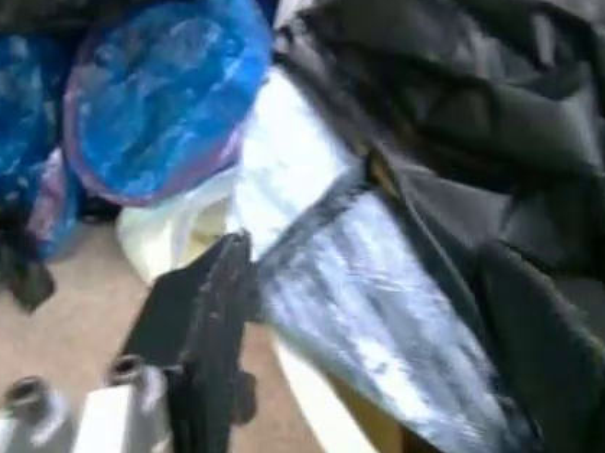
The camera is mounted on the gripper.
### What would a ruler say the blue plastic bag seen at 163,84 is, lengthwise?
28 centimetres.

